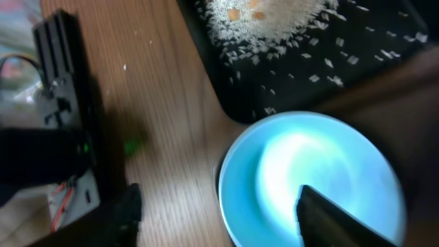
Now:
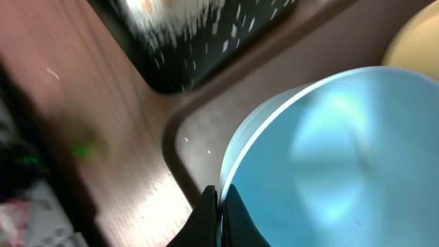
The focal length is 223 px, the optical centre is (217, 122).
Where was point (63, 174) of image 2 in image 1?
[109, 169]
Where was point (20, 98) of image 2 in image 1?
[89, 83]
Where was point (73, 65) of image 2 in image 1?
[144, 62]
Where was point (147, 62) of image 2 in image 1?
[221, 76]
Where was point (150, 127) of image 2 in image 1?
[207, 146]
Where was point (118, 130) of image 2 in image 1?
[173, 139]
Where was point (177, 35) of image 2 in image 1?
[260, 53]
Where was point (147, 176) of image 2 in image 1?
[191, 198]
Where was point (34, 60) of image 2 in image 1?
[110, 49]
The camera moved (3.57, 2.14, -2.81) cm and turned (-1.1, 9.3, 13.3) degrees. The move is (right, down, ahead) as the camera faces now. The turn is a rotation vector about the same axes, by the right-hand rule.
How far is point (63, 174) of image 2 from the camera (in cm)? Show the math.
Match in image 1: (109, 169)
Lens distortion: small
With the camera's turn undone = (109, 169) rotated by (1.1, -9.3, -13.3) degrees = (76, 199)
Disparity in y = 199 - 174 = 25 px
Pixels from centre = 199 - 122 = 77 px
Depth = (focal length × move down - pixels from centre × move ahead) / disparity = (223 × 2.14 - 77 × (-2.81)) / 25 = (477.22 - (-216.37)) / 25 = 693.59 / 25 = 27.7 cm
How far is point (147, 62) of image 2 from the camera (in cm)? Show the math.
Match in image 1: (221, 76)
Lens distortion: small
With the camera's turn undone = (221, 76) rotated by (1.1, -9.3, -13.3) degrees = (173, 75)
Disparity in x = 173 - 147 = 26 px
Pixels from centre = 173 - 217 = -44 px
Depth = (focal length × move right - pixels from centre × move ahead) / disparity = (223 × 3.57 - (-44) × (-2.81)) / 26 = (796.11 - 123.64) / 26 = 672.47 / 26 = 25.9 cm
